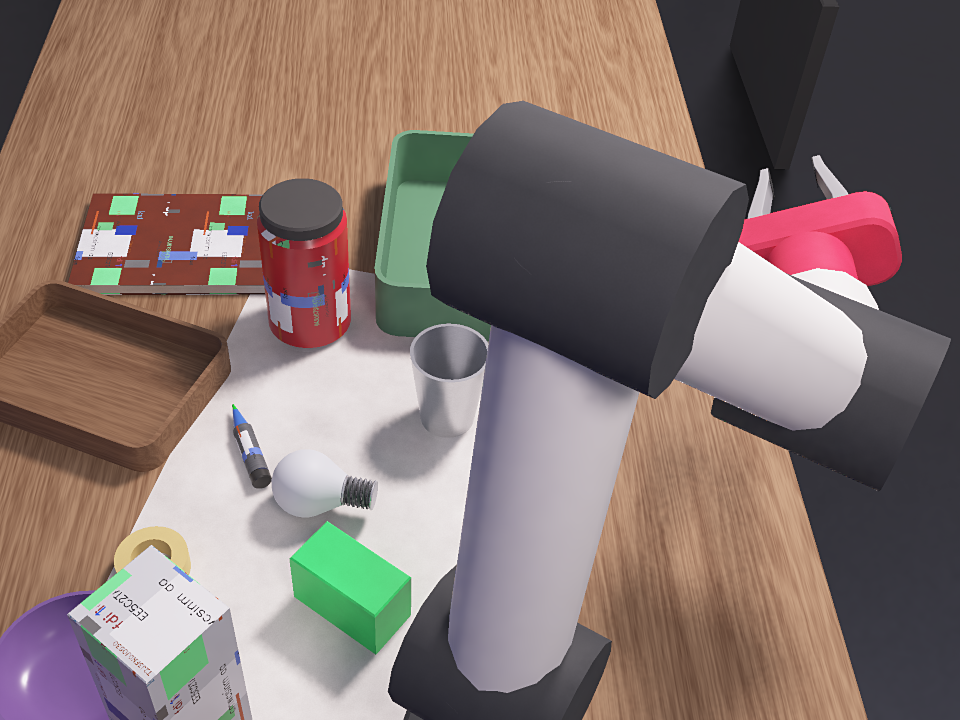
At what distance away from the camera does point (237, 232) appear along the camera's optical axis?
1.185m

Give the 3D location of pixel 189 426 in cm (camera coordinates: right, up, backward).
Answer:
(-26.0, -6.0, -101.8)

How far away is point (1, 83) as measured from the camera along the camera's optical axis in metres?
2.991

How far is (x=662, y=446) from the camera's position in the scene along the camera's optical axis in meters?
1.034

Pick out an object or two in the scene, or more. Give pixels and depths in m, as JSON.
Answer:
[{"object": "bulb", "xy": [318, 485], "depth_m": 0.925}, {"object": "book", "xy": [170, 245], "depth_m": 1.166}]

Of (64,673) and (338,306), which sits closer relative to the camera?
(64,673)

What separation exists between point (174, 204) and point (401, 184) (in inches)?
9.72

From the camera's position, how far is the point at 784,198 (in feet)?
9.279

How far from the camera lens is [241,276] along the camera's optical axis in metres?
1.140

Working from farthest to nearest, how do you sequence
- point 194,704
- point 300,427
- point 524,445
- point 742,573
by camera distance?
point 300,427, point 742,573, point 194,704, point 524,445

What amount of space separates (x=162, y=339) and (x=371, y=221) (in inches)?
10.53

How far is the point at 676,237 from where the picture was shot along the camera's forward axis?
44.5 cm

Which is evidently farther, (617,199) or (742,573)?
(742,573)

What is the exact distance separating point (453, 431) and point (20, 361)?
0.411 metres

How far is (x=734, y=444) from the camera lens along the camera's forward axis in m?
1.041

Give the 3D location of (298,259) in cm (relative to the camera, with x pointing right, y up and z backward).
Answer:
(-16.0, 8.9, -100.5)

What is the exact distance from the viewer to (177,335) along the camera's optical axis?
1075 millimetres

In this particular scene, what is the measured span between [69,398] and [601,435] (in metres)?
0.657
